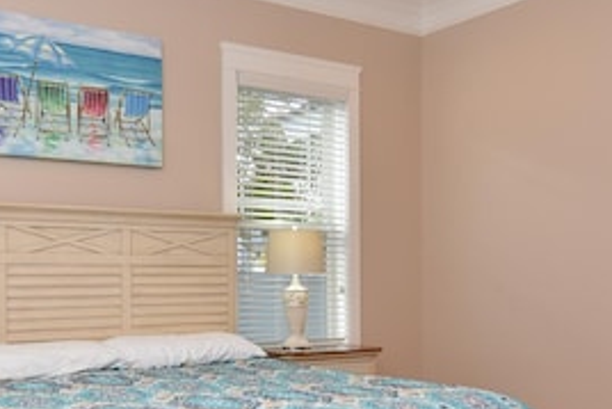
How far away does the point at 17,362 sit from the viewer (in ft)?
9.47

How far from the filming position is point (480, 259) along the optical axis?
477 cm

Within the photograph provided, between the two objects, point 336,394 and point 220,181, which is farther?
point 220,181

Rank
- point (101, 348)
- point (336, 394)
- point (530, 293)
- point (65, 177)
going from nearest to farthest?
point (336, 394) < point (101, 348) < point (65, 177) < point (530, 293)

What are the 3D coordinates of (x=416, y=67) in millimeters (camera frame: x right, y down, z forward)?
(709, -881, 5251)

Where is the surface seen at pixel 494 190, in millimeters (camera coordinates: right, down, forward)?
(1110, -65, 4732)

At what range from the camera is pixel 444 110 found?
509 cm

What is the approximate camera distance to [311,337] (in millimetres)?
4614

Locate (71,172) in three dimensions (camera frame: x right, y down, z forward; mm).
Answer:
(-1169, -155, 3747)

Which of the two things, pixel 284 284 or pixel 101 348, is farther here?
pixel 284 284

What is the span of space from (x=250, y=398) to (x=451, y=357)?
2.74m

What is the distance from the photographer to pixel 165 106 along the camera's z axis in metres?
4.08

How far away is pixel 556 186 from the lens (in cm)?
441

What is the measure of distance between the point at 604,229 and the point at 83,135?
273cm

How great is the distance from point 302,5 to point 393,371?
2312 mm

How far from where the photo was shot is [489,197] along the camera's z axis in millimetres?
4749

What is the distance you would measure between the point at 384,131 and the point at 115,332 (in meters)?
2.25

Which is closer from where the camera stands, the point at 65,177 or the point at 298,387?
the point at 298,387

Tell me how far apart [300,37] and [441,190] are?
1332mm

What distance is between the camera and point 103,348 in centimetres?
317

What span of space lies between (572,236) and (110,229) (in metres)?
2.47

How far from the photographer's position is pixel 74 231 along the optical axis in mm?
3617

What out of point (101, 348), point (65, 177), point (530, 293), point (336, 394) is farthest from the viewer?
point (530, 293)
